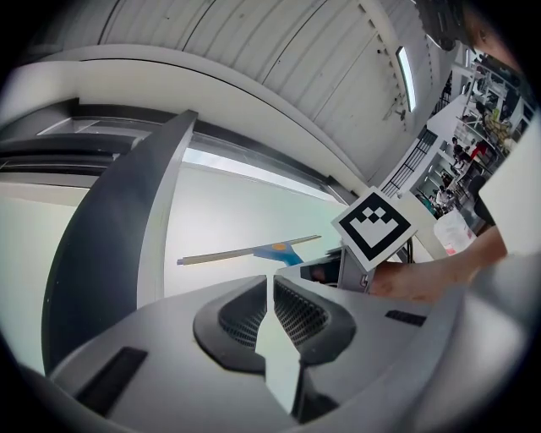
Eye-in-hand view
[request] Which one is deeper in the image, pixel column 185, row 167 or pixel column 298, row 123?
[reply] Pixel column 298, row 123
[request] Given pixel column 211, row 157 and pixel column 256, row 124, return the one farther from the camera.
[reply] Pixel column 256, row 124
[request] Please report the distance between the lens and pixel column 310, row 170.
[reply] 1365 millimetres
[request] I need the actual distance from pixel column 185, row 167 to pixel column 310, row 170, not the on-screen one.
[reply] 1295 millimetres
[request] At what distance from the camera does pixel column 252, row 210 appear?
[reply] 380 millimetres
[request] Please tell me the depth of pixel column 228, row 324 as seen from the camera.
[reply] 57 millimetres
